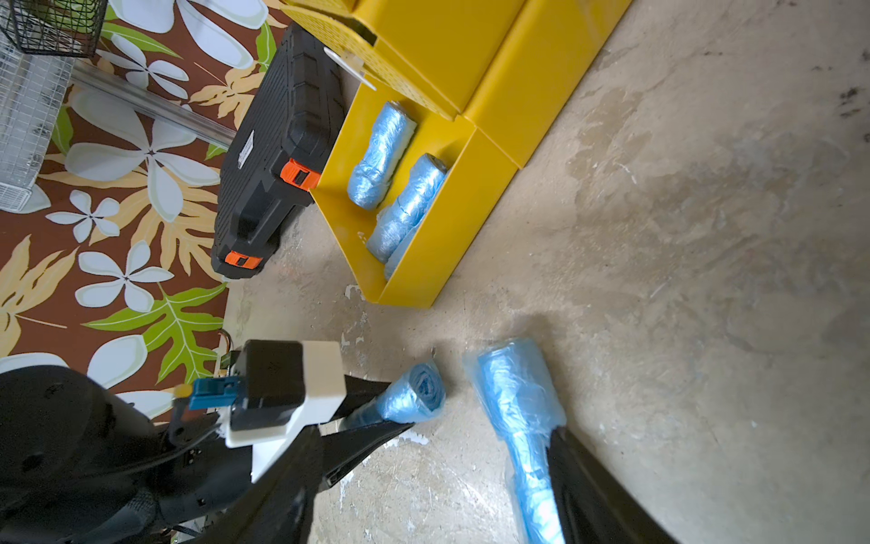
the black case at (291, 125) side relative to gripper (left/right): Left.
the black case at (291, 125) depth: 388 mm.
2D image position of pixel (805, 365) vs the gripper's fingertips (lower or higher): Higher.
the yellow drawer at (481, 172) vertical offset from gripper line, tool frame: Up 51 mm.
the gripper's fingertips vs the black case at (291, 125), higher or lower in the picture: Lower.
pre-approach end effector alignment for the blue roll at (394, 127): Left 42 mm, up 71 mm.
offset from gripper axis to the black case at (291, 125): Left 184 mm, up 69 mm.
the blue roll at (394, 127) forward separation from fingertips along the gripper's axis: 273 mm.
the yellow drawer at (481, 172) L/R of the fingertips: Right.
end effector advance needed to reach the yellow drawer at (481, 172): 152 mm.
